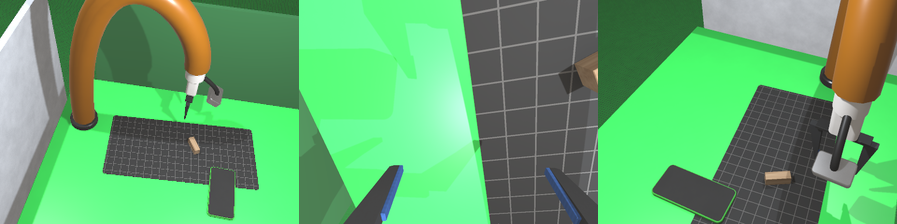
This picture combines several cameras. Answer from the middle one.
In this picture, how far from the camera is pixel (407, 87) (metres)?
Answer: It's 0.145m away.
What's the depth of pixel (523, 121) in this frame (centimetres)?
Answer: The depth is 14.9cm.
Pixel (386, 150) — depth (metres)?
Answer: I'd estimate 0.173m.
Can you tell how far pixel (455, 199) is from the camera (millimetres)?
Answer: Looks like 193mm.
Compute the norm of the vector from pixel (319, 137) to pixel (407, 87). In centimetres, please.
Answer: Roughly 49.6cm in a straight line.
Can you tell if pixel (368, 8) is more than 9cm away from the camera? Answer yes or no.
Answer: Yes
